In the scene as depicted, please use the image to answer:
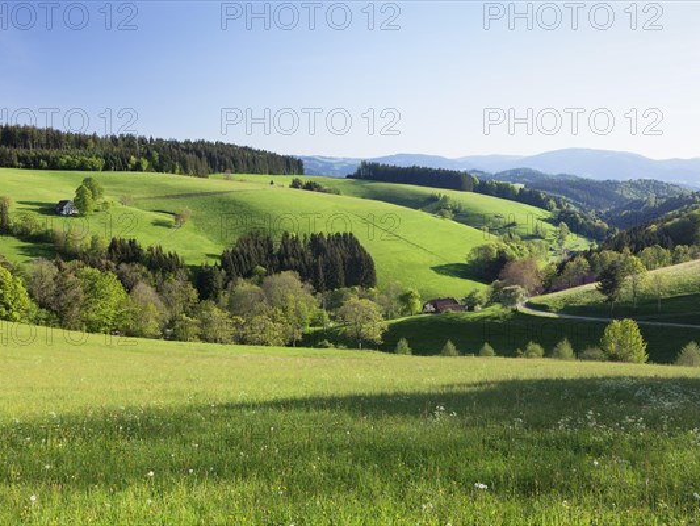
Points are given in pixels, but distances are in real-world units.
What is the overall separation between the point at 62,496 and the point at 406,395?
11789mm

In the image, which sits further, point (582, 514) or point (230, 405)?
point (230, 405)

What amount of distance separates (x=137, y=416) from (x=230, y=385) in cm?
940

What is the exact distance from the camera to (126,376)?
26146 millimetres

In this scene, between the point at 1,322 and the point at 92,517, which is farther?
the point at 1,322

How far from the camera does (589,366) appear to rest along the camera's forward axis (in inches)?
1470

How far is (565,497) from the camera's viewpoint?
210 inches

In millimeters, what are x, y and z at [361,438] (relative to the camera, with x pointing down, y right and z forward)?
(3142, 210, 8294)

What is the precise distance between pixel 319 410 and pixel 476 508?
23.7 ft

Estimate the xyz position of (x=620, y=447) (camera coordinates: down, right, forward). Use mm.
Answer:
(3009, 4401, 7555)

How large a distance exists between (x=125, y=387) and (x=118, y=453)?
47.2 ft

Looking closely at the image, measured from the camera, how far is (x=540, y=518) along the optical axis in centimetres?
461

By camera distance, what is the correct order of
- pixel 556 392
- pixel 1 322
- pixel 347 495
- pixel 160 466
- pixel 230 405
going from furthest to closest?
pixel 1 322 → pixel 556 392 → pixel 230 405 → pixel 160 466 → pixel 347 495

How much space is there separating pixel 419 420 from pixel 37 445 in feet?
24.0

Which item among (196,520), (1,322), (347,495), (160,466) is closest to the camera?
(196,520)

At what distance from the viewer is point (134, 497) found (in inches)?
206

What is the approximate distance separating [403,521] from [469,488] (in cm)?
158

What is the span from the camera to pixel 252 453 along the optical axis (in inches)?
290

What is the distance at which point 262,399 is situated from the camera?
14.6m

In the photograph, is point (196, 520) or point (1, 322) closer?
point (196, 520)

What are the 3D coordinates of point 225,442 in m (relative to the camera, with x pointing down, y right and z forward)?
(3.16, -2.20, 8.16)

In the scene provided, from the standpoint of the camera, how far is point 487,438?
323 inches

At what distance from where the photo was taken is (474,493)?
17.8 ft
